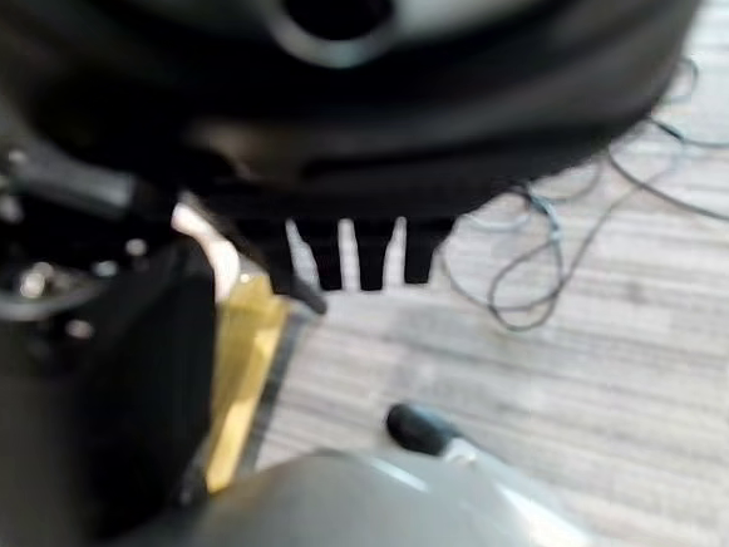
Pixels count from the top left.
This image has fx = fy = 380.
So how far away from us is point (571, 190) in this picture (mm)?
594
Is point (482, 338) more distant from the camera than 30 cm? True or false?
true
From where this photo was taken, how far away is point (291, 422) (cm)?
59.3
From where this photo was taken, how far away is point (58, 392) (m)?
0.070
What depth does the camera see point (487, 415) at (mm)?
520
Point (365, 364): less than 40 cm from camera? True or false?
false
